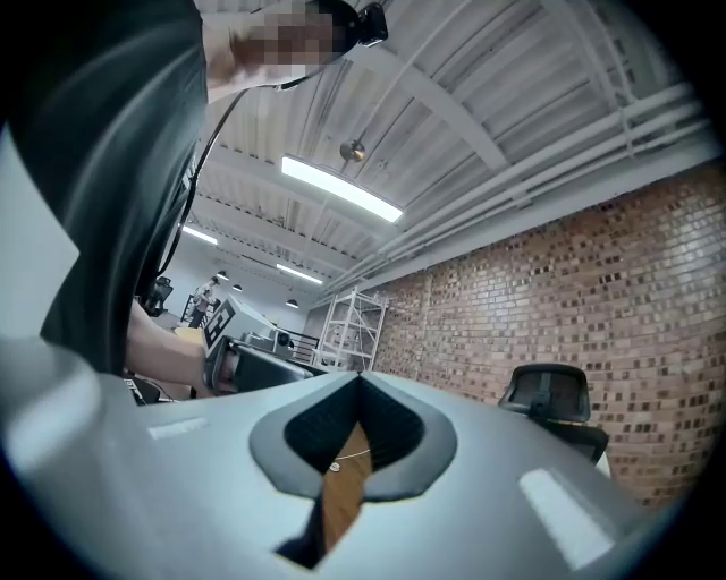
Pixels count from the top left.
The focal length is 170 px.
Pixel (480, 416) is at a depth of 5.5 centimetres.
